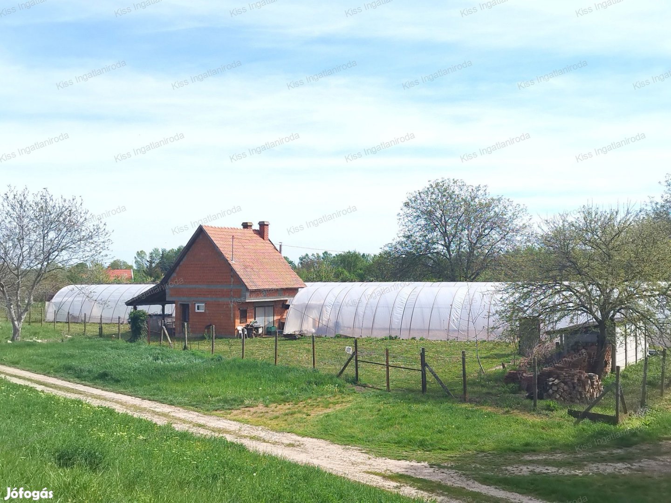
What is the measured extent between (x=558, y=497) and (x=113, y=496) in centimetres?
732

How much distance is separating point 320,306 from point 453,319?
9056 millimetres

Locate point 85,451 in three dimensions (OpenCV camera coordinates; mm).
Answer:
(-3468, 2781, 8227)

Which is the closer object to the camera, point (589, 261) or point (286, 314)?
point (589, 261)

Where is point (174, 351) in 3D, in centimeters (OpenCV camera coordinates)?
(-696, 435, 2567)

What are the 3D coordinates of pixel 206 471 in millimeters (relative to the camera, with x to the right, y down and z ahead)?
(-1884, 3213, 8656)

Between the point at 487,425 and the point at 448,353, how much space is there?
1445cm

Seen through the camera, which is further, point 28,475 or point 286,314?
point 286,314

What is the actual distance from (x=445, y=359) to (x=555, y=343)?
526cm

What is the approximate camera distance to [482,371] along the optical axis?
22.6 meters

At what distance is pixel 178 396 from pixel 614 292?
14.3m

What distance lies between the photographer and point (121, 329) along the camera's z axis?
4197 cm

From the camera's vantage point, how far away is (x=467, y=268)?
196ft

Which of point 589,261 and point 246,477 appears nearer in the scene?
point 246,477

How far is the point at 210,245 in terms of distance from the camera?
39.7 m

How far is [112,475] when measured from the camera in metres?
7.42

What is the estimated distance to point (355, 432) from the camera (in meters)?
14.4

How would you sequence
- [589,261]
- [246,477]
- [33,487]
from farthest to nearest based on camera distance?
[589,261] → [246,477] → [33,487]

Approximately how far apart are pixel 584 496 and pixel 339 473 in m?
4.24

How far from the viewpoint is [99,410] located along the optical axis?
13812 millimetres

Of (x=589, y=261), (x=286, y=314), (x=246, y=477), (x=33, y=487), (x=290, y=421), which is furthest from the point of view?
(x=286, y=314)

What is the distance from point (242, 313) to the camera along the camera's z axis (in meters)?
38.6

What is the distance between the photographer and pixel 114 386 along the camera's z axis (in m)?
19.7
